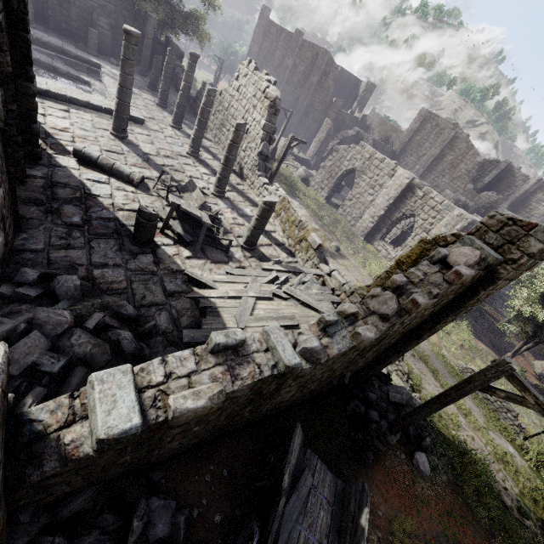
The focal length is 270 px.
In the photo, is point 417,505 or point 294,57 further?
point 294,57

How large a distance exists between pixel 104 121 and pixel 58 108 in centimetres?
167

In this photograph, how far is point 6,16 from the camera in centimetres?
643

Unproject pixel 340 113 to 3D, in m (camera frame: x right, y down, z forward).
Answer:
(10.81, -25.04, 42.97)

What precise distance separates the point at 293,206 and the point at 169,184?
526 centimetres

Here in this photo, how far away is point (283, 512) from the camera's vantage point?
5.09 meters

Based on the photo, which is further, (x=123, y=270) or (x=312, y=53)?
(x=312, y=53)

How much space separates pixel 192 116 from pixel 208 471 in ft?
70.0

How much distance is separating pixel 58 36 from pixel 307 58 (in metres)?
31.1

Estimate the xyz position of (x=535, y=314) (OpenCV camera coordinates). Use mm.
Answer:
(14684, 2388, 15133)

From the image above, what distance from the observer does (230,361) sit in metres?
4.16

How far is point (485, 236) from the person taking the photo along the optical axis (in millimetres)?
6492

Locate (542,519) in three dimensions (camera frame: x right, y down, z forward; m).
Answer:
(9.32, 8.53, 9.37)

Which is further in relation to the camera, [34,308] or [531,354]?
[531,354]

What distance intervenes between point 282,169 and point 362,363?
76.9 ft

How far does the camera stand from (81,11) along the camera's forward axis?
19.8 m

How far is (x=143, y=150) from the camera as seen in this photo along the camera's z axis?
12.4 m

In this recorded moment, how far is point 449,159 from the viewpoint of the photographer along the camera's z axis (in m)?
35.3

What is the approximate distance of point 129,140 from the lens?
12.4m

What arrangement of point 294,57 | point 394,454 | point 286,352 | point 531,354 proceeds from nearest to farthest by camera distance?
point 286,352, point 394,454, point 531,354, point 294,57

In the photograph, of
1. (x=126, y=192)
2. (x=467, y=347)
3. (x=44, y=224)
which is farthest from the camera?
(x=467, y=347)

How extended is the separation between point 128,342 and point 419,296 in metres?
5.94

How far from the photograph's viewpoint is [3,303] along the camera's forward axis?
4559 millimetres
